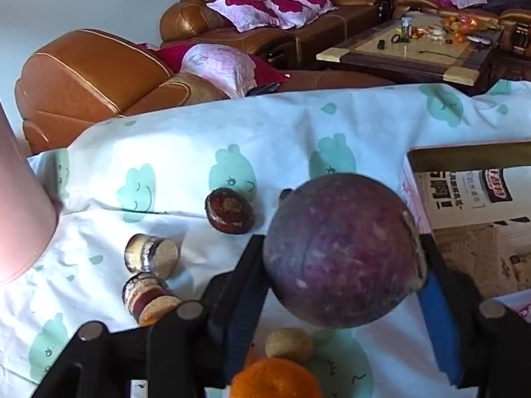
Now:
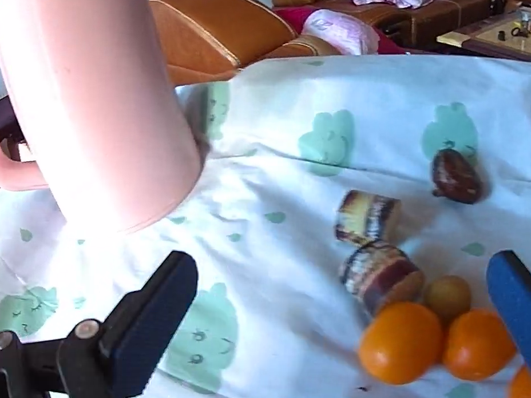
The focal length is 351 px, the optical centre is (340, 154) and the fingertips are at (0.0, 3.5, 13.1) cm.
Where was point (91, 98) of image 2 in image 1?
out of view
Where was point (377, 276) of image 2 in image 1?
[136, 300]
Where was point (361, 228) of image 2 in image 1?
[139, 264]
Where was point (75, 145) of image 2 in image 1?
out of view
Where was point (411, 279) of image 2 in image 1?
[160, 302]
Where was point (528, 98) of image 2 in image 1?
[300, 129]
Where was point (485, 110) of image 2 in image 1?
[258, 147]
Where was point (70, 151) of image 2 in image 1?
out of view
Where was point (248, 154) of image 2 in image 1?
[84, 209]
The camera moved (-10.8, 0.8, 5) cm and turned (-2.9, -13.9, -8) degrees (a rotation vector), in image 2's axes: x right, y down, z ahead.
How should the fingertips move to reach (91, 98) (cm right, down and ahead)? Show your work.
Same point in image 1: out of view, so can't triangulate
Depth by eye ≈ 18.4 cm
Right of the camera ≈ -16.2 cm
Down from the camera ≈ -3.6 cm
Offset = (right, down, depth) - fingertips = (-16.2, -3.6, 18.4) - (0.0, 3.5, 13.1) = (-16.2, -7.1, 5.3) cm
Is that point where the fingertips would close? no
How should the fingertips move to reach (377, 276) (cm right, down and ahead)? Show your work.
Same point in image 1: (136, 300)
Lens distortion: too large to triangulate
Depth by eye ≈ 15.9 cm
Right of the camera ≈ 1.8 cm
Down from the camera ≈ 5.8 cm
Offset = (right, down, depth) - fingertips = (1.8, 5.8, 15.9) - (0.0, 3.5, 13.1) = (1.8, 2.3, 2.8) cm
Is that point where the fingertips would close? no
